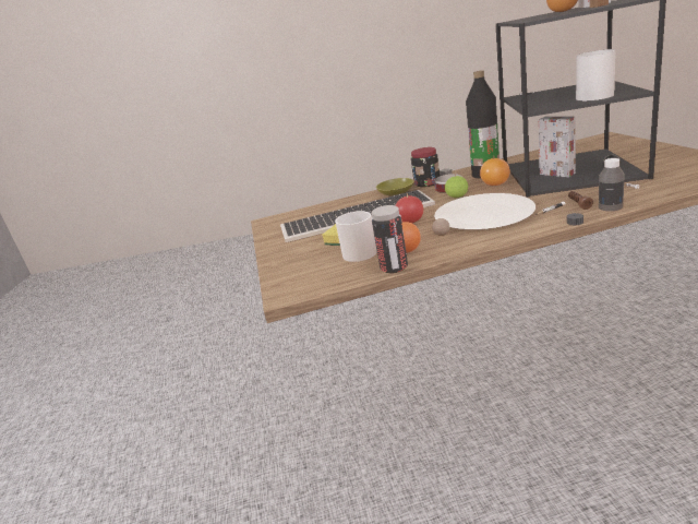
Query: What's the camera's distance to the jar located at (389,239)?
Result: The jar located at (389,239) sits 1.05 metres from the camera.
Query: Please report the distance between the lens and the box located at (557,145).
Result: By my estimate, the box located at (557,145) is 1.39 metres from the camera.
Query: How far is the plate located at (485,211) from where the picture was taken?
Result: From the lens, the plate located at (485,211) is about 1.30 metres away.
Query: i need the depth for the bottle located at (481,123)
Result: The camera sees the bottle located at (481,123) at a depth of 1.49 metres.
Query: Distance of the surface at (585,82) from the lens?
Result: The z-distance from the camera to the surface at (585,82) is 1.26 metres.
